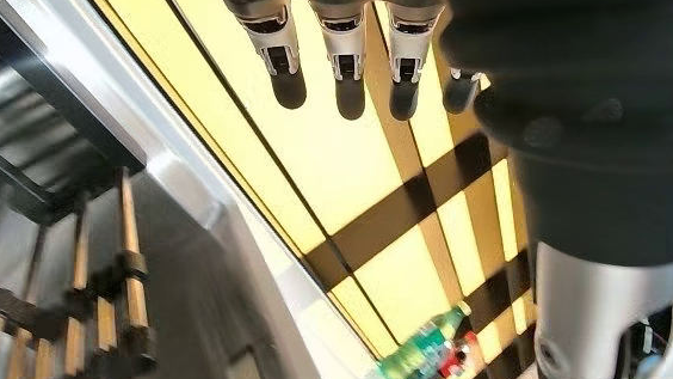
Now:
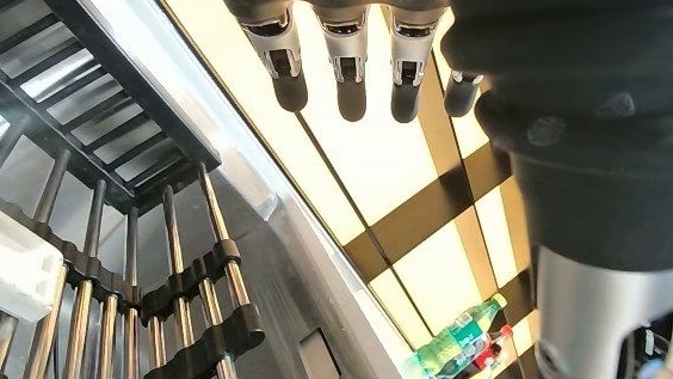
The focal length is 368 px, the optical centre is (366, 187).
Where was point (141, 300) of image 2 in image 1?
[36, 319]
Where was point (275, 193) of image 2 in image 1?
[217, 199]
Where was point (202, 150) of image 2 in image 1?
[125, 153]
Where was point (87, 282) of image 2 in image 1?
out of view
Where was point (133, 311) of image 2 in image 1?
[22, 332]
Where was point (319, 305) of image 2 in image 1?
[253, 320]
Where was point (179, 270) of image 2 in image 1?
[80, 285]
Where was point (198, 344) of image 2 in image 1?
[84, 372]
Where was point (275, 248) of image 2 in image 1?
[212, 258]
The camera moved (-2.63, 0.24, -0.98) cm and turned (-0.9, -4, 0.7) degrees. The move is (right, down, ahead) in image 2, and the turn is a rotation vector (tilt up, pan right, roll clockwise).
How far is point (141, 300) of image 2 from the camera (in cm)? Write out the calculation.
Same point in image 1: (36, 319)
Lens distortion: small
With the camera's turn undone = (36, 319) rotated by (0.9, 4, -0.7) degrees = (83, 309)
Parallax in x = 83 - 141 = -58 px
Pixels from centre = 83 - 366 = -283 px
Depth = (focal length · move right - pixels from centre · move ahead) / parallax = (368 · (-2.63) - (-283) · (-0.98)) / (-58) = (-967.84 - 277.34) / (-58) = -1245.18 / (-58) = 21.5 cm
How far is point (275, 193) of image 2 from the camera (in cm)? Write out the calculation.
Same point in image 1: (217, 199)
Lens distortion: small
With the camera's turn undone = (217, 199) rotated by (0.9, 4, -0.7) degrees = (246, 195)
Parallax in x = 246 - 275 = -29 px
Pixels from centre = 246 - 366 = -120 px
Depth = (focal length · move right - pixels from centre · move ahead) / parallax = (368 · (-2.63) - (-120) · (-0.98)) / (-29) = (-967.84 - 117.6) / (-29) = -1085.44 / (-29) = 37.4 cm
